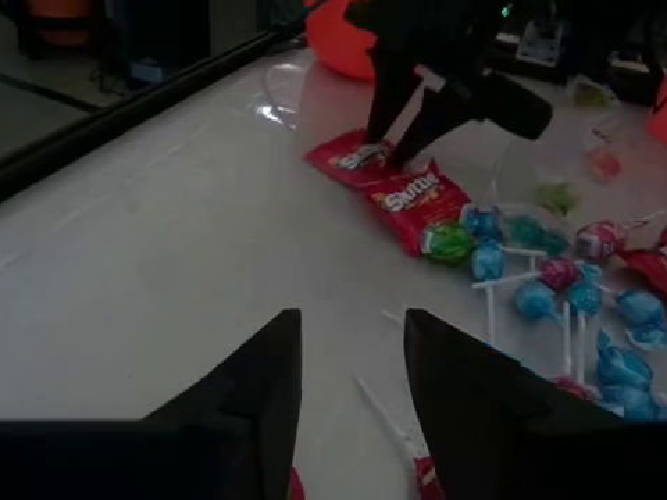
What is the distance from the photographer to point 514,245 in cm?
30.9

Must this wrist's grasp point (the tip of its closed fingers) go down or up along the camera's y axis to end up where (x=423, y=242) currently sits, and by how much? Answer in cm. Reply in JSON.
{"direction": "up", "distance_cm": 2.5}

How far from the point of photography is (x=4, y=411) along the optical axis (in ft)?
0.638

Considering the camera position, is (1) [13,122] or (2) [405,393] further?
(1) [13,122]

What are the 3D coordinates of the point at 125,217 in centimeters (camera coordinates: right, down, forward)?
(-14.2, -2.2, 30.2)

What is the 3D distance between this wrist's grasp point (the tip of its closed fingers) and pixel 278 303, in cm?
15.5

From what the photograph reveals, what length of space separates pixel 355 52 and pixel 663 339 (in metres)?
0.381

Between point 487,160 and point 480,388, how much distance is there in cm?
37.6

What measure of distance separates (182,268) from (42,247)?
9.0 cm

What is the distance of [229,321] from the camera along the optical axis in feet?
0.809

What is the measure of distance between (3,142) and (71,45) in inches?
36.76

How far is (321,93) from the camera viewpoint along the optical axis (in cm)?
48.2

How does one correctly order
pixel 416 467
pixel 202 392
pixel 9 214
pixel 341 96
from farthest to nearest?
1. pixel 341 96
2. pixel 9 214
3. pixel 416 467
4. pixel 202 392

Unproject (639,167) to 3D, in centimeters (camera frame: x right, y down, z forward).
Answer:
(28.7, -7.8, 43.1)

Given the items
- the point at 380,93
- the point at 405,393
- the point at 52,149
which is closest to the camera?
the point at 405,393

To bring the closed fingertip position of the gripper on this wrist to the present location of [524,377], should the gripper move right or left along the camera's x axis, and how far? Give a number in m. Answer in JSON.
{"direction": "right", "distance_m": 0.025}

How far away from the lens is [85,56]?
251.4 centimetres

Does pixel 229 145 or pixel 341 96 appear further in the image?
pixel 341 96

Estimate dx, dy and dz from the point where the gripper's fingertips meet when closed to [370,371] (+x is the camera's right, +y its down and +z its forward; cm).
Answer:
(1.3, 4.3, 12.3)

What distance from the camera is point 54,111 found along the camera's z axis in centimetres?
203.0

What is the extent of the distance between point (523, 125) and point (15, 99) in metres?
2.500

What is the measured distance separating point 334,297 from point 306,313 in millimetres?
21

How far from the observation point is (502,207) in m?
0.309

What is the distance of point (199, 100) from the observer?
0.444 m

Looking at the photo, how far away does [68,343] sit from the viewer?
0.736 feet

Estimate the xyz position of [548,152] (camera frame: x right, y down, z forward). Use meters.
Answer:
(0.203, -0.093, 0.434)

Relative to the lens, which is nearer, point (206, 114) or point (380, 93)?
point (380, 93)
